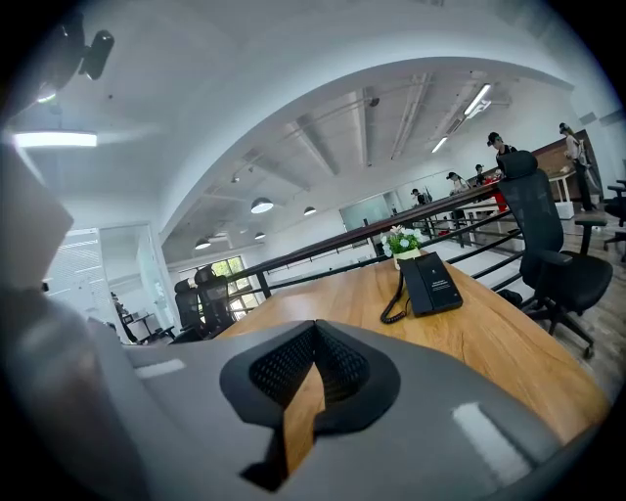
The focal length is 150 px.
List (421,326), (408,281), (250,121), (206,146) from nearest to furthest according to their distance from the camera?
(421,326) < (408,281) < (250,121) < (206,146)

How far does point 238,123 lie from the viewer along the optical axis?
42.06 inches

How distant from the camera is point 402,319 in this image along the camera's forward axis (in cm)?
32.1

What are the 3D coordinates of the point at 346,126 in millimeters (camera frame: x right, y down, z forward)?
(838, -3184, 3083)

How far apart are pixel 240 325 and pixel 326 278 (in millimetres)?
584

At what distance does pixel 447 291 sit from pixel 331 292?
0.494 metres

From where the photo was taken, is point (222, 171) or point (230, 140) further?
point (222, 171)

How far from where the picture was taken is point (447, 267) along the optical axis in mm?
441

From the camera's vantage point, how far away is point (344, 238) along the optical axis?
0.967m

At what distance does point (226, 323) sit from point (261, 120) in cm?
185.6

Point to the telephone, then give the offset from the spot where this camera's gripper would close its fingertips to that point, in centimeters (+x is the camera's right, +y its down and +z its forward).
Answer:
(431, 286), offset (30.8, 3.8, 20.7)

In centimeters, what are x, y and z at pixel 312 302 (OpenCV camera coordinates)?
(-0.7, 23.8, 65.1)

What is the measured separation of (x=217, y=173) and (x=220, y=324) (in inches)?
64.02

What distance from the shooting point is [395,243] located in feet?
1.896

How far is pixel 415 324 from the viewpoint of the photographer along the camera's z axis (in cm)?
28.4

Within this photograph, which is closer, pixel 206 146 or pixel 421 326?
pixel 421 326

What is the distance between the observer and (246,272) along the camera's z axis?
133.5 cm

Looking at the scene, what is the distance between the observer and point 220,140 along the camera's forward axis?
116.5cm
